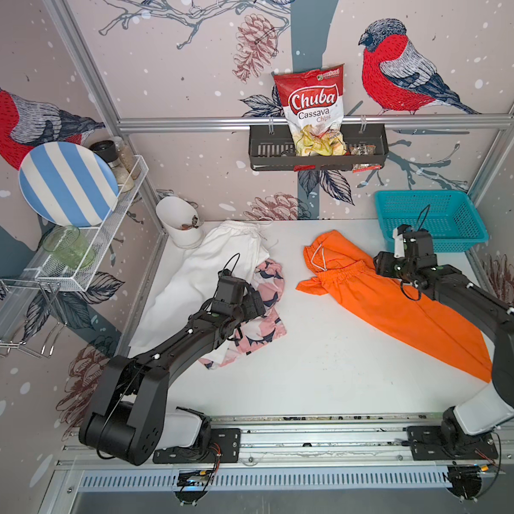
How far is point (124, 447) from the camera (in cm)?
41.4
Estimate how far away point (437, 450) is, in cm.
73.5
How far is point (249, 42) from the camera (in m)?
0.815
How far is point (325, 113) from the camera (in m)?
0.843
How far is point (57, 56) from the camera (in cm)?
74.1
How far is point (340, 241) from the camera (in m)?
1.144
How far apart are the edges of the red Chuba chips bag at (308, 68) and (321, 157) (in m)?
0.221
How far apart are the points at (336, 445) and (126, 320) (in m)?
0.747
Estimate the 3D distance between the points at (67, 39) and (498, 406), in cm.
121.1
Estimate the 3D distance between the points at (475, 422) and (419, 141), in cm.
82.4
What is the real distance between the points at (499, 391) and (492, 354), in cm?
5.8
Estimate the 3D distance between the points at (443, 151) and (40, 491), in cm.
144.6
